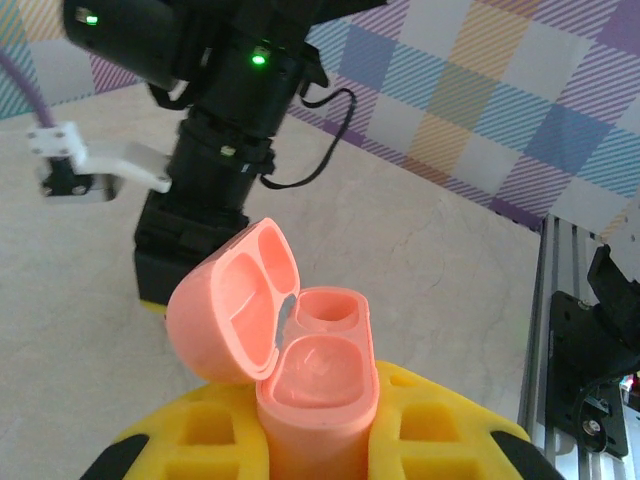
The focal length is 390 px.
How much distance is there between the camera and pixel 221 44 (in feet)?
0.708

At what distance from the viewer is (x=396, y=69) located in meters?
0.670

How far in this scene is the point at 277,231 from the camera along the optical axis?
0.349 feet

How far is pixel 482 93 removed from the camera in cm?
62.7

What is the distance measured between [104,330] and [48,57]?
0.454 metres

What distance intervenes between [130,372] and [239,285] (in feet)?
0.942

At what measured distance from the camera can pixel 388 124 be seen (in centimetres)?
72.6

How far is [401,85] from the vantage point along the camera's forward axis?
2.230ft

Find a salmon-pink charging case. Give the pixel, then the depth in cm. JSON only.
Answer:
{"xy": [318, 372], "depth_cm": 7.2}

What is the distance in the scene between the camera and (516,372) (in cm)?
40.1

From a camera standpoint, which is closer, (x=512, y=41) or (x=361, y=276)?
(x=361, y=276)

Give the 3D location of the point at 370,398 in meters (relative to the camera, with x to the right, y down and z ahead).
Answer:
(0.009, 0.025, 0.063)

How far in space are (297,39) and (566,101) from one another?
1.808 ft

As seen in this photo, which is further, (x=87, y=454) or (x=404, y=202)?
(x=404, y=202)

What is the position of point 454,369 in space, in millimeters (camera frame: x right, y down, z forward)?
(138, 126, 386)

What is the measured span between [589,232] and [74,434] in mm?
751

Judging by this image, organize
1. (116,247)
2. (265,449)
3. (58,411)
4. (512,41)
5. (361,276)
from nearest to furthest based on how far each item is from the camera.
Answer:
(265,449) → (58,411) → (116,247) → (361,276) → (512,41)

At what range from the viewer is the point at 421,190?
630mm
